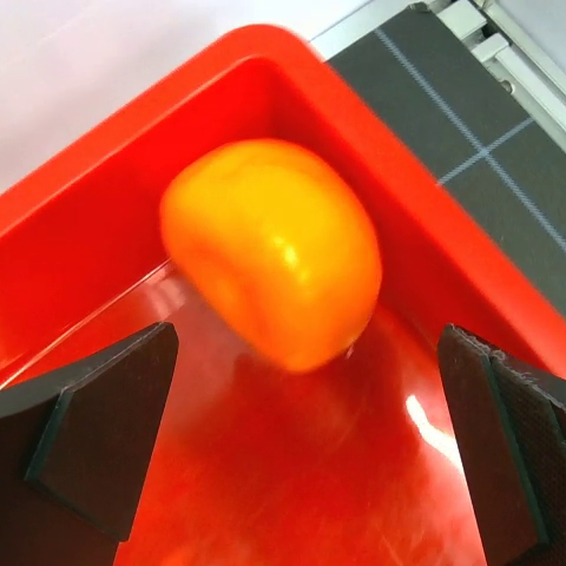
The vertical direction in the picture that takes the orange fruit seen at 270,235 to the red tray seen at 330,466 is down.
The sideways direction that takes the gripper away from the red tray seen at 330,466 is left.
